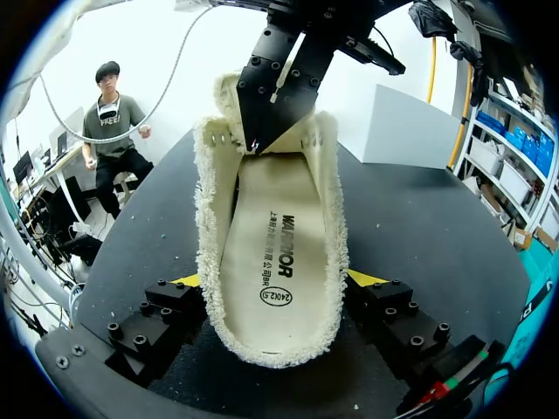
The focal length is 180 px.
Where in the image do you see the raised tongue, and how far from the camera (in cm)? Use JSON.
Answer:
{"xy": [230, 95], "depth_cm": 11.6}

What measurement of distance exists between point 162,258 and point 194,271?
38mm

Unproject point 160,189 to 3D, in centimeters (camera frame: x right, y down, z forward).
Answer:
(-16.9, -2.5, 21.8)

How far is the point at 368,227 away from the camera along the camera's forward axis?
0.174 metres

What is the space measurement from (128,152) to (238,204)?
1514 millimetres

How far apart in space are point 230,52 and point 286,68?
139.8 centimetres

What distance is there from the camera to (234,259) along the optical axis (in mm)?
103

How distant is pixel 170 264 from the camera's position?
0.132 metres

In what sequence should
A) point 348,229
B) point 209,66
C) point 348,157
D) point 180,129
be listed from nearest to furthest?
point 348,229
point 348,157
point 209,66
point 180,129

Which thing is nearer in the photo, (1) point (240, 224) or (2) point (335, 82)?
(1) point (240, 224)

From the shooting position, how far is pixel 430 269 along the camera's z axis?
0.420 feet

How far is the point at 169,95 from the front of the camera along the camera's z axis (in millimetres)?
1071

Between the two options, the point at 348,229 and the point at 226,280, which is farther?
the point at 348,229

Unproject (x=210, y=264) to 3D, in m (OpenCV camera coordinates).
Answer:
(-0.032, 0.026, 0.079)

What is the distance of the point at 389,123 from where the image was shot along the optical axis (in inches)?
9.67

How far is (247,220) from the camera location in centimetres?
12.5

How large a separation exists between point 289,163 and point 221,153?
2.68 inches

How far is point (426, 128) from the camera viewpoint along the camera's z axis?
0.252m
